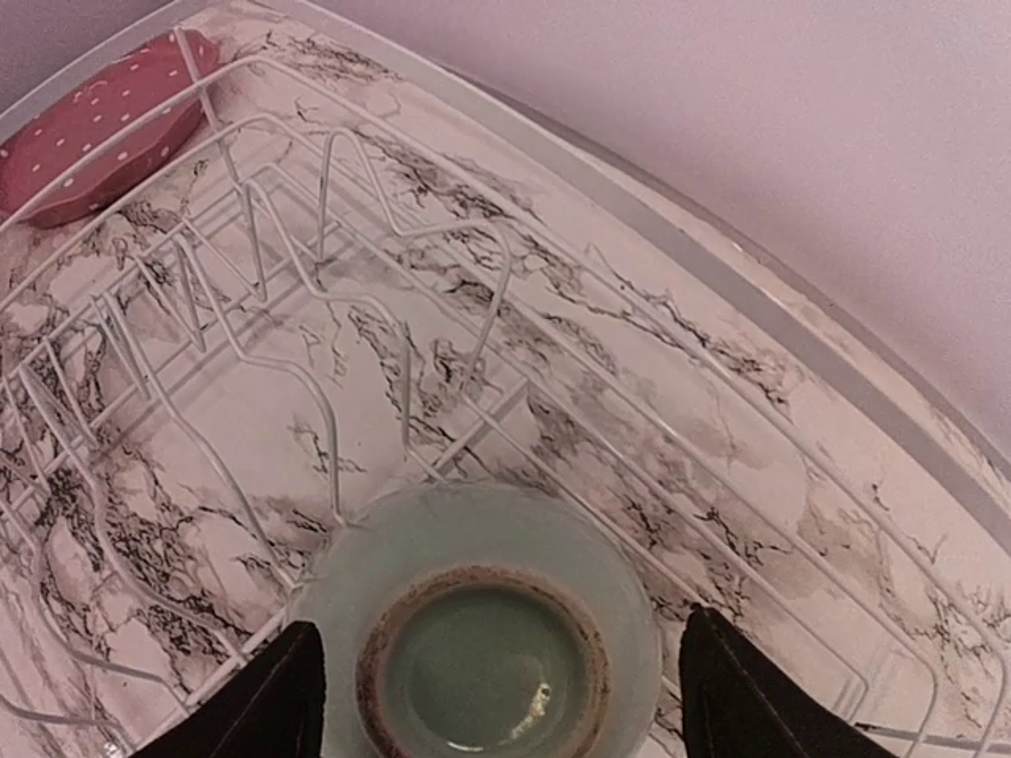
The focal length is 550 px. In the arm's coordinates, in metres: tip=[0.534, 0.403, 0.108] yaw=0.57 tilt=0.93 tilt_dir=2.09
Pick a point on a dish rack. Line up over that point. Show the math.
Dish rack: at (169, 272)
Where the gripper would land: (496, 649)
Gap right in the image ≈ -0.156 m
Gap up in the image ≈ 0.159 m
Image right, in the arm's axes = (cos(yaw), sin(yaw)) = (cos(0.57), sin(0.57)) = (0.842, 0.540)
Image up, in the arm's axes = (-sin(yaw), cos(yaw)) = (-0.540, 0.842)
Move = gap right * image right + gap up * image up = -0.156 * (0.842, 0.540) + 0.159 * (-0.540, 0.842) = (-0.217, 0.050) m
Target = tip + move = (0.534, 0.403) + (-0.217, 0.050) = (0.317, 0.453) m
Distance to move = sqrt((-0.217)^2 + 0.050^2) = 0.223 m
Lined up before moving (within 0.02 m)? 0.223 >= 0.02, so no
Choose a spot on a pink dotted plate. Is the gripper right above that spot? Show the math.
Pink dotted plate: at (142, 79)
Where the gripper would land: (496, 649)
Gap right in the image ≈ -0.247 m
Gap up in the image ≈ 0.333 m
Image right, in the arm's axes = (cos(yaw), sin(yaw)) = (cos(0.57), sin(0.57)) = (0.842, 0.540)
Image up, in the arm's axes = (-sin(yaw), cos(yaw)) = (-0.540, 0.842)
Move = gap right * image right + gap up * image up = -0.247 * (0.842, 0.540) + 0.333 * (-0.540, 0.842) = (-0.388, 0.147) m
Target = tip + move = (0.534, 0.403) + (-0.388, 0.147) = (0.146, 0.550) m
Distance to move = sqrt((-0.388)^2 + 0.147^2) = 0.415 m
Lined up (within 0.02 m)? 0.415 >= 0.02, so no
